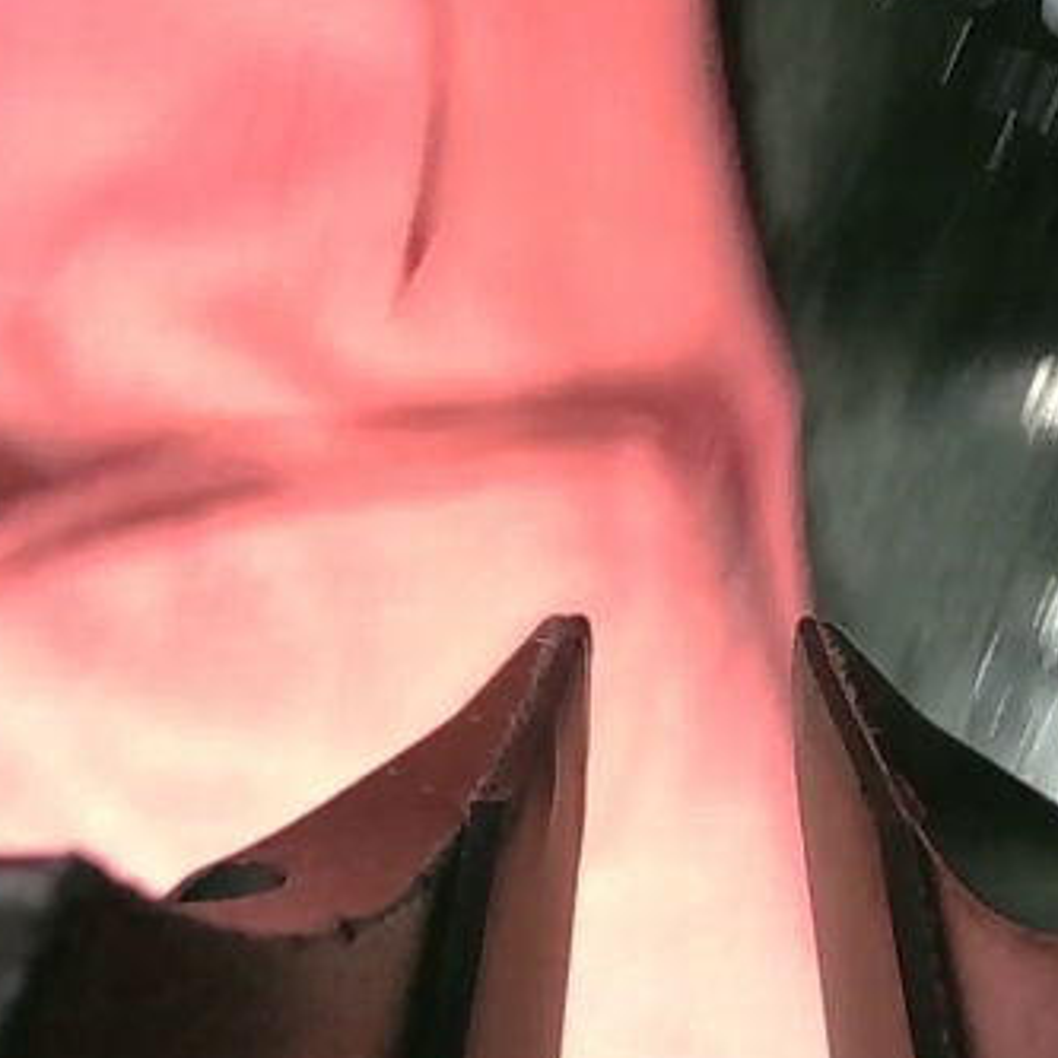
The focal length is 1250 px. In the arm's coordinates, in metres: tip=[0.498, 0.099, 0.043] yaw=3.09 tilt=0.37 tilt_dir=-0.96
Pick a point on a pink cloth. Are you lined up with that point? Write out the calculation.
Pink cloth: pixel (198, 112)
Going straight down, the gripper lands at: (733, 525)
Gap right in the image: about -0.065 m
Gap up in the image: about 0.054 m
Image right, in the arm's axes = (cos(yaw), sin(yaw)) = (cos(3.09), sin(3.09)) = (-0.999, 0.052)
Image up, in the arm's axes = (-sin(yaw), cos(yaw)) = (-0.052, -0.999)
Move = gap right * image right + gap up * image up = -0.065 * (-0.999, 0.052) + 0.054 * (-0.052, -0.999) = (0.062, -0.057) m
Target = tip + move = (0.498, 0.099) + (0.062, -0.057) = (0.560, 0.042) m
Distance to move = sqrt(0.062^2 + (-0.057)^2) = 0.084 m
Lined up (within 0.02 m)? 0.084 >= 0.02, so no
